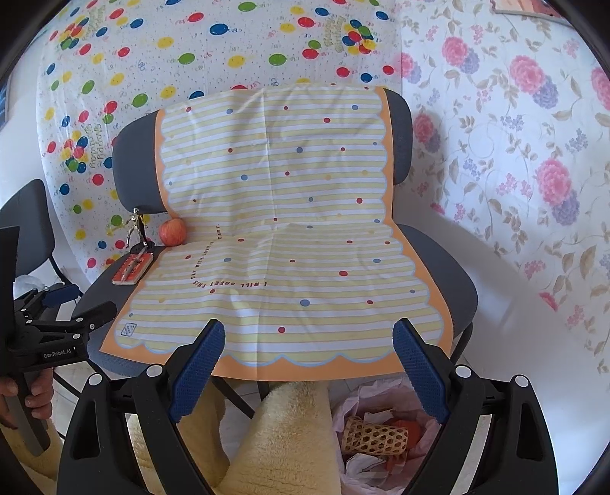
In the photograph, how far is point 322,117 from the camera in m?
0.466

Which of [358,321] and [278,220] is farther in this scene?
[278,220]

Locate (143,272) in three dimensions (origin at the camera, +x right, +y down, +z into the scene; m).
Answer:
(-0.374, 0.030, 0.440)

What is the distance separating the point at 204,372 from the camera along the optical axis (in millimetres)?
85

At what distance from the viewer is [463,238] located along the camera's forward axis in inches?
25.11

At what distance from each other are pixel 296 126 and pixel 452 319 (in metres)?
0.491

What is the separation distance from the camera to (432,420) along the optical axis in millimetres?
372

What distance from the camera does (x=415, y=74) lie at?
0.572 meters

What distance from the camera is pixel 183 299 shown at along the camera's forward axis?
1.189 feet

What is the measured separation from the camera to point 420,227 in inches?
32.92

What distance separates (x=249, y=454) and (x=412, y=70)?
1125 mm

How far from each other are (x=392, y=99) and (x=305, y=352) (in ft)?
1.918

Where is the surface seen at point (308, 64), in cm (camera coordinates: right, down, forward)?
(0.4, -60.6, 54.1)

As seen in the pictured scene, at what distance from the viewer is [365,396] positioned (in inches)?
16.11

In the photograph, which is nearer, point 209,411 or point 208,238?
point 209,411

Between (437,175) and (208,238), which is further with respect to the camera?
(437,175)

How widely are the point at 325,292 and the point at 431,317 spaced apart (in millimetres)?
174
